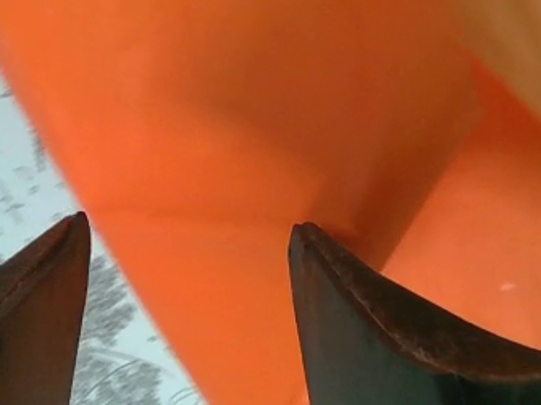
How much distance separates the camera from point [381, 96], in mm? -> roughly 193 mm
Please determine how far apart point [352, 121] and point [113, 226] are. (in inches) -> roughly 4.2 in
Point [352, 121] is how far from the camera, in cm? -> roughly 19.9 cm
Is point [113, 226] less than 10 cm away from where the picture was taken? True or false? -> false
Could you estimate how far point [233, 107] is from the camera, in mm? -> roughly 211 mm
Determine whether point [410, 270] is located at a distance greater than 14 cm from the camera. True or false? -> true
